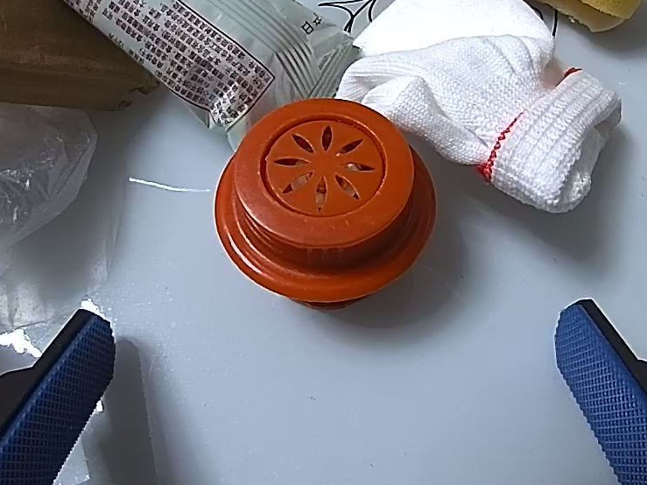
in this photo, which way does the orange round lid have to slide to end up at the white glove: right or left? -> right
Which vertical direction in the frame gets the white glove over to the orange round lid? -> down
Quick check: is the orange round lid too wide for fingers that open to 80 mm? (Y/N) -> N
